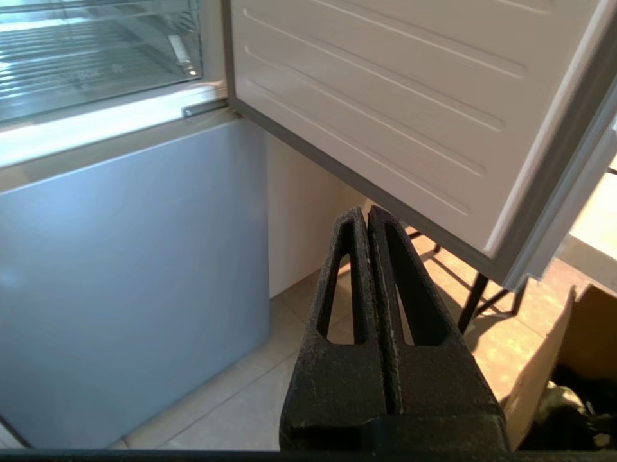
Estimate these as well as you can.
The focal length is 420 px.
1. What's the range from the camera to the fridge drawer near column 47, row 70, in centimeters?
62.8
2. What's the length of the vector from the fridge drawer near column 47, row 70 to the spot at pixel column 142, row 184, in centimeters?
21.2
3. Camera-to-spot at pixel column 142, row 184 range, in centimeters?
73.2
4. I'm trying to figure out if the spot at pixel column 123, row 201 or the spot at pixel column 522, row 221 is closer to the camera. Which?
spot at pixel column 522, row 221
